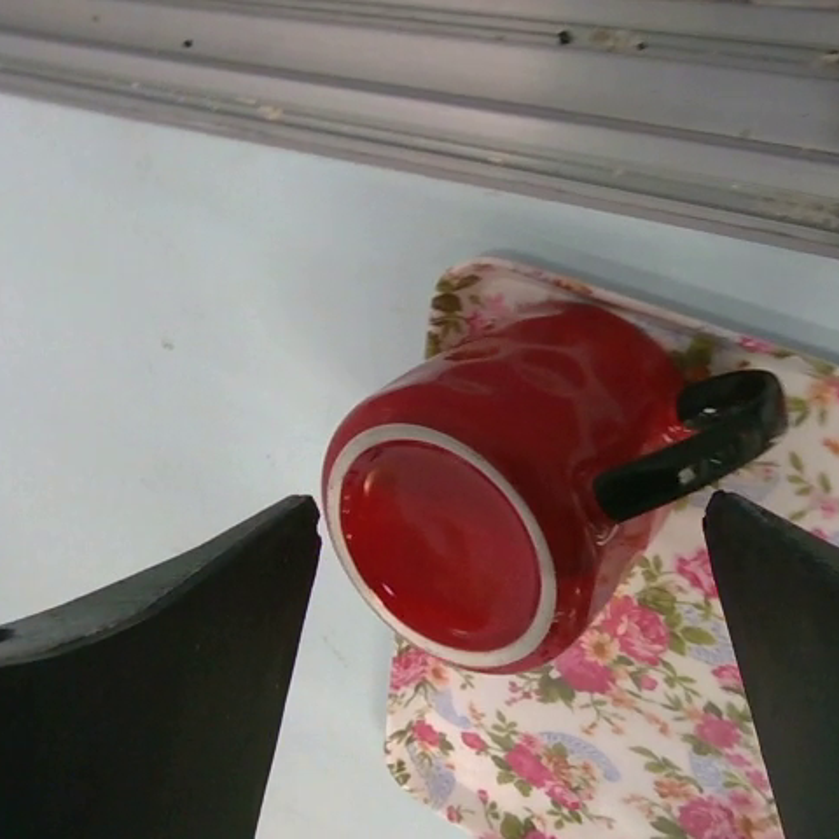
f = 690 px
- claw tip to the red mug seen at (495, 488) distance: 0.4 centimetres
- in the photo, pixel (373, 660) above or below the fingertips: Below
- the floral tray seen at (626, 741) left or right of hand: Right
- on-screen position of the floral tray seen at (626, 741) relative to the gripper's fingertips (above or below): Below
